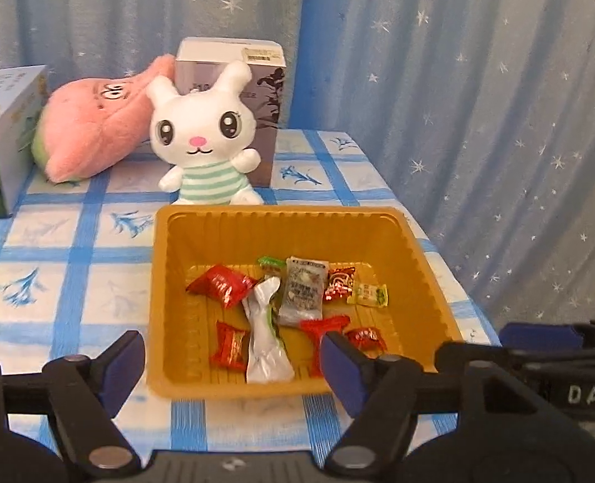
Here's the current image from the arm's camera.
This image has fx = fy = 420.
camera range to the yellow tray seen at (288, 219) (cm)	44
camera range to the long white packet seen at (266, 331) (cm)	37
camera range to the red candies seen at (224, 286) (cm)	39
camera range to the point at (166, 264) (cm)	36
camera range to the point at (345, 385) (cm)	11
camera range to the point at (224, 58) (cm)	47
